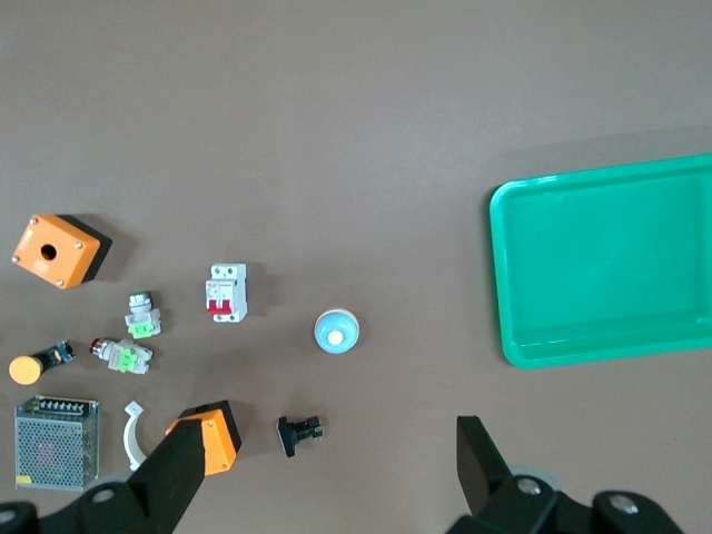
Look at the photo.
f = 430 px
What's the camera's distance to the surface at (165, 199)? [centimetres] Digits only. 61.0
the camera and the surface at (325, 112) less than 80 cm apart? Yep
Along the viewing direction, how far away is the surface at (229, 187)? [centimetres] Digits only. 60.6
Need depth of the surface at (258, 33) from the camera. [centimetres] Digits only. 57.5
How far off is the surface at (471, 42) from whoever took this picture? [centimetres] Digits only. 57.1
is the camera less than 40 cm away from the surface at (75, 473) Nope
Compute the depth of the surface at (164, 127) in camera coordinates. [centimetres] Digits only. 59.5
